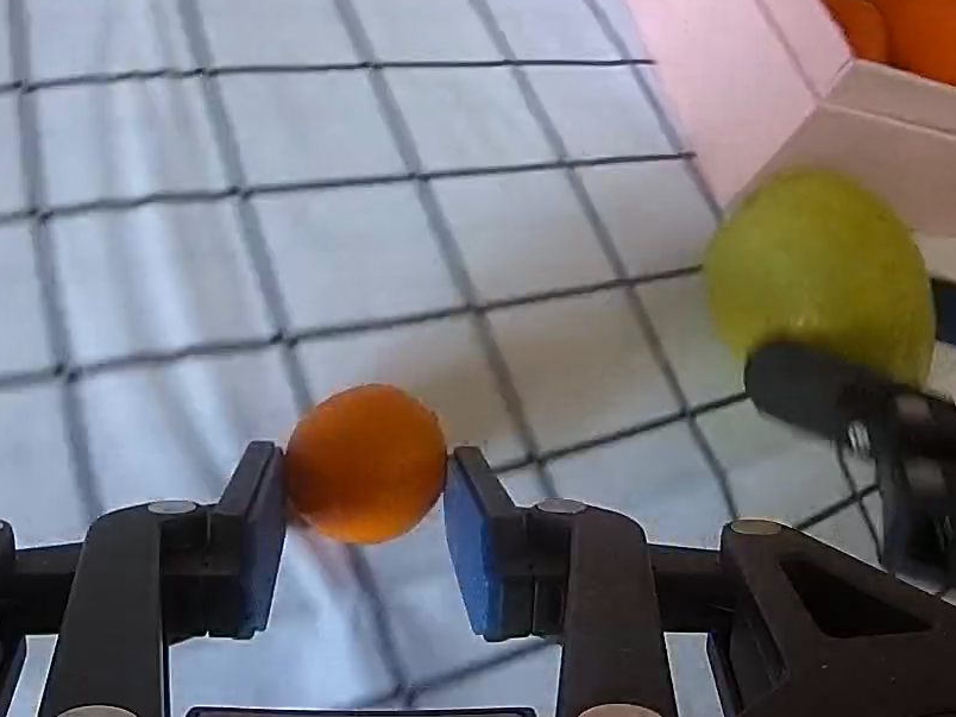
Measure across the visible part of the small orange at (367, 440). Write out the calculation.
Physical size ≈ 2.7 cm
Edge pixels: (367, 384), (367, 545)
Size in the image = 545 - 384 = 161 px
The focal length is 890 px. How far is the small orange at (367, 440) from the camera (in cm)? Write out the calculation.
Depth = focal length × physical size / size in the image = 890 × 2.7 / 161 = 14.9 cm
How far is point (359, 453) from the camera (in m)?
0.140
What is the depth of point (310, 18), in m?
0.249
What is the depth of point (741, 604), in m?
0.079
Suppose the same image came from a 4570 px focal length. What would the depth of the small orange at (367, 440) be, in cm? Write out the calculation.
Depth = focal length × physical size / size in the image = 4570 × 2.7 / 161 = 76.6 cm
